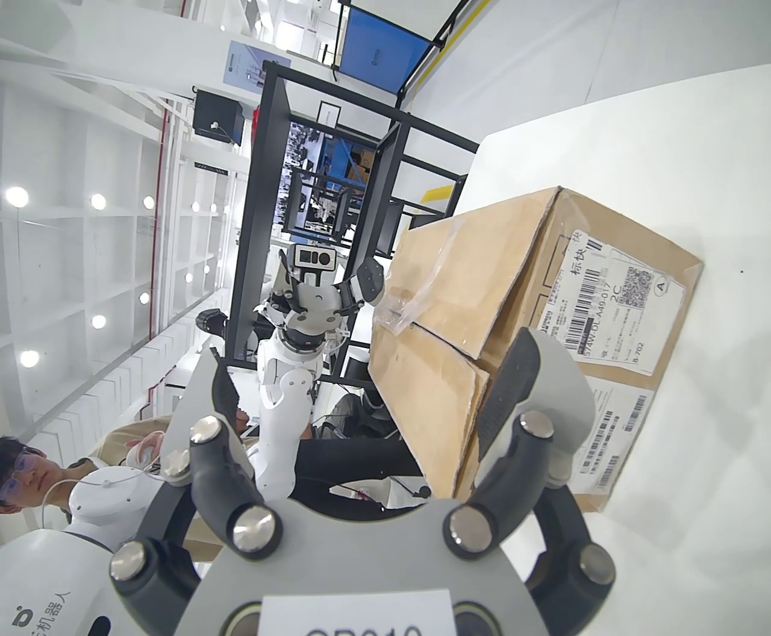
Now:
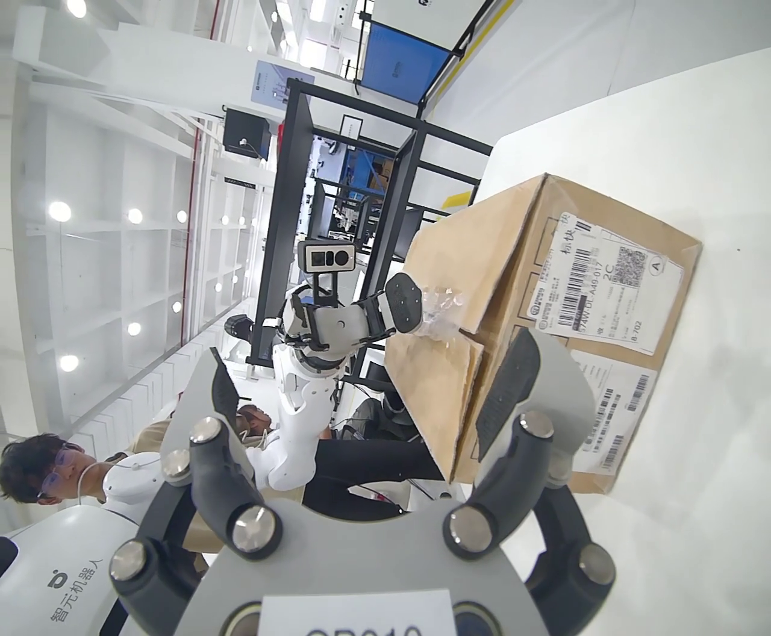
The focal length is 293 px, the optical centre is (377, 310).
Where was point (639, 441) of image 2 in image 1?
[634, 460]
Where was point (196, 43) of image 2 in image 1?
[166, 20]
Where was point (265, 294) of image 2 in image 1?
[240, 288]
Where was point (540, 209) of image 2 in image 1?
[552, 225]
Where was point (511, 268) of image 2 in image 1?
[517, 287]
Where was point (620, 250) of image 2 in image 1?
[628, 271]
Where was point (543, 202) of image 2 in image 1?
[555, 218]
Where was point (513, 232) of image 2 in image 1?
[521, 249]
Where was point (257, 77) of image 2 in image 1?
[230, 58]
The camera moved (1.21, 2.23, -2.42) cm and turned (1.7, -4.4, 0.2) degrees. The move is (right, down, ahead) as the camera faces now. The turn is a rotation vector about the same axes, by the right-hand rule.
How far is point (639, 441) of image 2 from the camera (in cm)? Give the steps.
Match in image 1: (634, 460)
Lens distortion: too large to triangulate
Depth ≈ 24.3 cm
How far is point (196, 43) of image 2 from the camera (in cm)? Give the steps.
Match in image 1: (166, 20)
Lens distortion: too large to triangulate
Depth ≈ 285.0 cm
